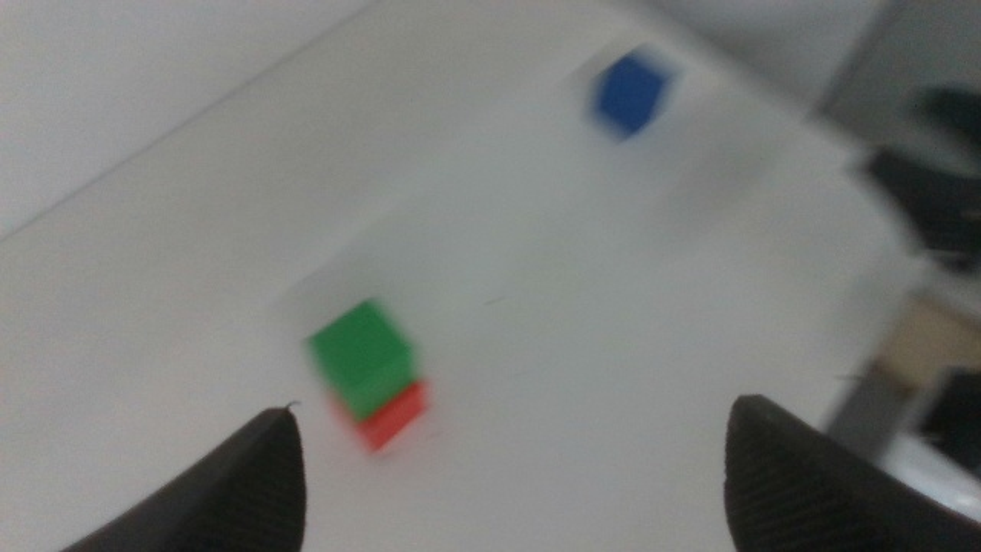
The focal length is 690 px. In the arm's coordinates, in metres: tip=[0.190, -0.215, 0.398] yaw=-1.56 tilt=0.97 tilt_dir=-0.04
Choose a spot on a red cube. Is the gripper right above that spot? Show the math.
Red cube: pixel (396, 414)
Going straight down, the gripper lands: below the picture
Offset right in the picture ≈ -0.051 m
Offset up in the picture ≈ 0.146 m
Picture right, in the arm's axes = (cos(yaw), sin(yaw)) = (cos(-1.56), sin(-1.56)) = (0.011, -1.000)
Picture up, in the arm's axes = (-sin(yaw), cos(yaw)) = (1.000, 0.011)
Move = offset right × picture right + offset up × picture up = -0.051 × (0.011, -1.000) + 0.146 × (1.000, 0.011) = (0.145, 0.053) m
Target = tip + move = (0.190, -0.215) + (0.145, 0.053) = (0.335, -0.162) m
Length of the move = √(0.145² + 0.053²) = 0.154 m
Lined up (within 0.02 m)? 0.154 ≥ 0.02, so no
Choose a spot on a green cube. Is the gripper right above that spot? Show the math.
Green cube: pixel (364, 356)
Going straight down, the gripper lands: below the picture
Offset right in the picture ≈ -0.067 m
Offset up in the picture ≈ 0.156 m
Picture right, in the arm's axes = (cos(yaw), sin(yaw)) = (cos(-1.56), sin(-1.56)) = (0.011, -1.000)
Picture up, in the arm's axes = (-sin(yaw), cos(yaw)) = (1.000, 0.011)
Move = offset right × picture right + offset up × picture up = -0.067 × (0.011, -1.000) + 0.156 × (1.000, 0.011) = (0.155, 0.069) m
Target = tip + move = (0.190, -0.215) + (0.155, 0.069) = (0.345, -0.146) m
Length of the move = √(0.155² + 0.069²) = 0.170 m
Lined up (within 0.02 m)? 0.170 ≥ 0.02, so no
